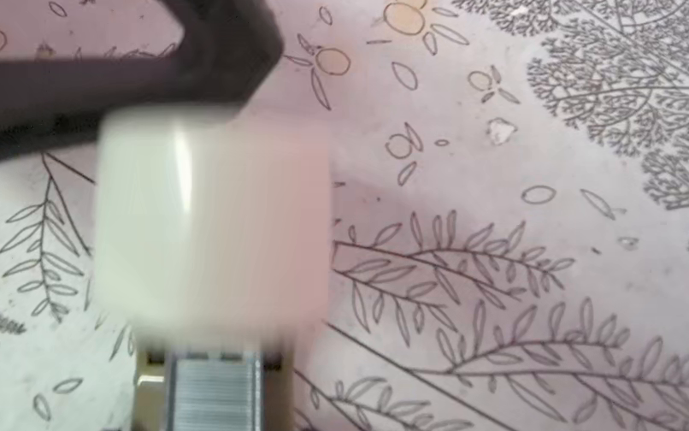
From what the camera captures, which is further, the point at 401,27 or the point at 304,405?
the point at 401,27

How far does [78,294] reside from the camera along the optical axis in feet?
0.36

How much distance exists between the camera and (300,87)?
5.50 inches

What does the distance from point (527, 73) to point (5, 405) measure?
0.446 feet

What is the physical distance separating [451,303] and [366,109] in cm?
4.5

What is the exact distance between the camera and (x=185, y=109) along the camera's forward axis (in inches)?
3.00

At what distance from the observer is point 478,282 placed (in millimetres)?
128

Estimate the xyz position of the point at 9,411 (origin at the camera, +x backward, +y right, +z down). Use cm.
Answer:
(-9.9, -6.1, 3.4)

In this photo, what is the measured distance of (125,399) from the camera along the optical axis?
0.10 metres

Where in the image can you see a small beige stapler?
[211, 227]

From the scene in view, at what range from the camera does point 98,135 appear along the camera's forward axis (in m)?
0.07

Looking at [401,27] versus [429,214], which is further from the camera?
[401,27]

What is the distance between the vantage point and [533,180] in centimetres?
14.1

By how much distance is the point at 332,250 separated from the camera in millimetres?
124

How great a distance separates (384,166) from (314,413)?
0.171 ft

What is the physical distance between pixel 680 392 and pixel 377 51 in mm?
88

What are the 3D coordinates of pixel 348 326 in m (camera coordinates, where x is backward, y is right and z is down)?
(-0.118, -0.001, 0.019)
